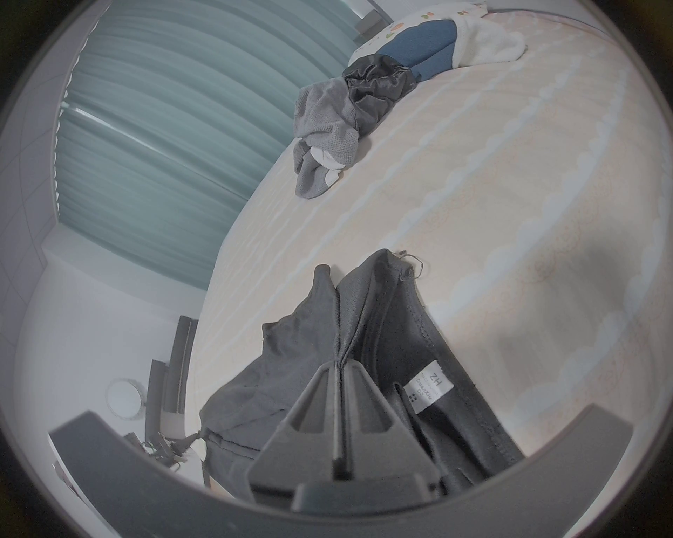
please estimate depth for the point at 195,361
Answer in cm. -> ~66.3 centimeters
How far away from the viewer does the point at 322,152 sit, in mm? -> ~284 millimeters
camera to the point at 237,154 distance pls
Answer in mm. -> ~1199 millimeters
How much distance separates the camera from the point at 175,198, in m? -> ~1.324 meters
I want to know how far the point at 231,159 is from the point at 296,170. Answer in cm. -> ~132.2 centimeters
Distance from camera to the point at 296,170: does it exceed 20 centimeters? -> yep
